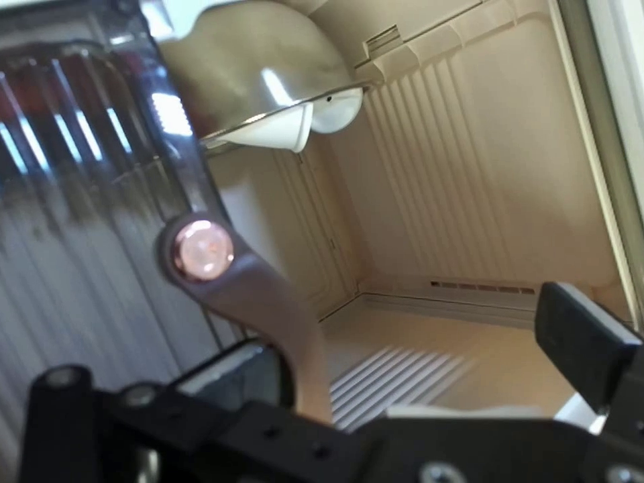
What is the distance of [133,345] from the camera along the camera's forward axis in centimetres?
12.0

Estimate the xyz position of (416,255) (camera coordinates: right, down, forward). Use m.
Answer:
(0.084, 0.013, 0.442)

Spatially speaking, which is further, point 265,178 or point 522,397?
point 265,178

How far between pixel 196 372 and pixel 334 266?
39.6cm

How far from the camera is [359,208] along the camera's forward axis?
0.475 m

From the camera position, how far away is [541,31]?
269 millimetres

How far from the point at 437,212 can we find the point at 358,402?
16.0 centimetres

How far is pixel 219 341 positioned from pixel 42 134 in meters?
0.066

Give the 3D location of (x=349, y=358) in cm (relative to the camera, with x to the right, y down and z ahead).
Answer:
(2.3, 9.9, 41.7)

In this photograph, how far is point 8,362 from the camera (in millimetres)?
107

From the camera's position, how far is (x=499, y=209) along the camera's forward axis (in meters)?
0.348

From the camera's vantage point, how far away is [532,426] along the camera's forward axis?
0.310 ft

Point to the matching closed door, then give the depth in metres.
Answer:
(45, 281), 0.111 metres

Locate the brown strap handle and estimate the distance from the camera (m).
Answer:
[272,312], 0.132 m

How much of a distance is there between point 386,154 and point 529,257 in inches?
5.53

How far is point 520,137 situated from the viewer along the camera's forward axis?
0.309 m

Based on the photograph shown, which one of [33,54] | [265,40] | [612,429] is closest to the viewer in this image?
[612,429]

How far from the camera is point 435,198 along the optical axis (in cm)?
39.3

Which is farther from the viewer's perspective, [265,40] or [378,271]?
[378,271]
